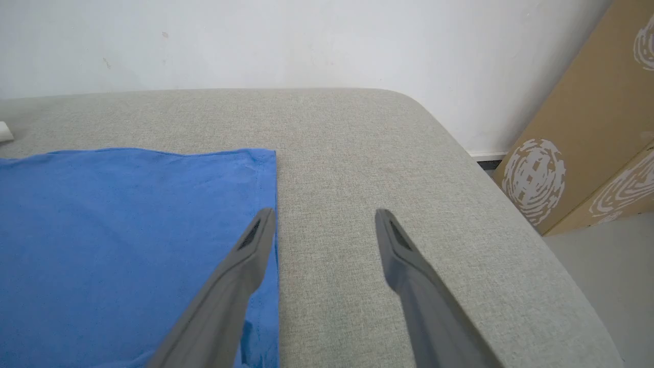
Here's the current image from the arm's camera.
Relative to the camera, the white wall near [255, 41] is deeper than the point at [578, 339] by 314 mm.
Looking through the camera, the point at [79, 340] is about 144 mm away.
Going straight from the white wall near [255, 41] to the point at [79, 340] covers 505 mm.
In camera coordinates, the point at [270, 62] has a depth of 518 mm.
